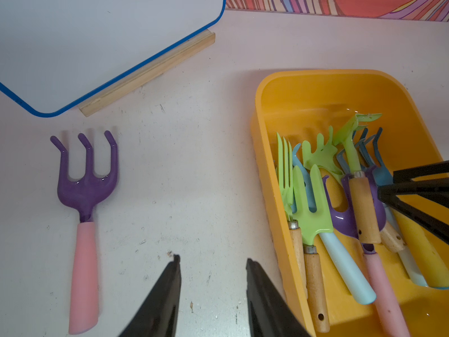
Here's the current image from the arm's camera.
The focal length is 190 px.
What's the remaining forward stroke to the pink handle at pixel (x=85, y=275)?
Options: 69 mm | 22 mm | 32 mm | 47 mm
69 mm

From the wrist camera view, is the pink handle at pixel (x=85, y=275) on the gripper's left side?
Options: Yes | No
Yes

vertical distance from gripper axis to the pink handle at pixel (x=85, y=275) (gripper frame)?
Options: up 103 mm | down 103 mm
down 103 mm

